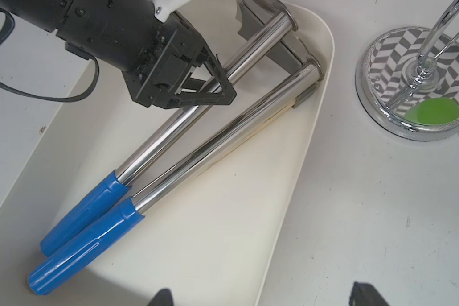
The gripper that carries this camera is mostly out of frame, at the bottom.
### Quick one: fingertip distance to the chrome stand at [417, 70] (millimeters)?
379mm.

